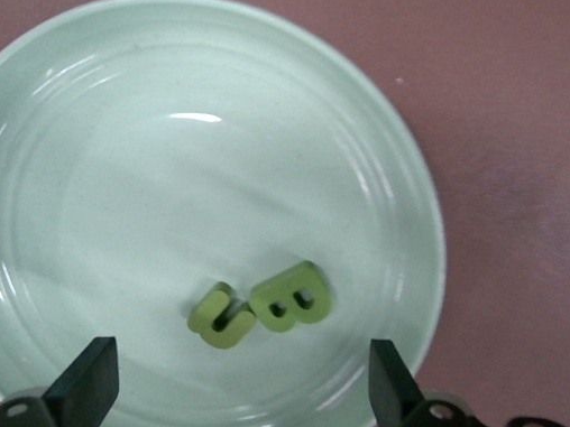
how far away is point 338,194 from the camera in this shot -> 17.7 centimetres
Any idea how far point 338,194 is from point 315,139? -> 2.4 centimetres
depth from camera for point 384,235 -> 17.6 centimetres
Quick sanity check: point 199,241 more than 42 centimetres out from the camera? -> nope
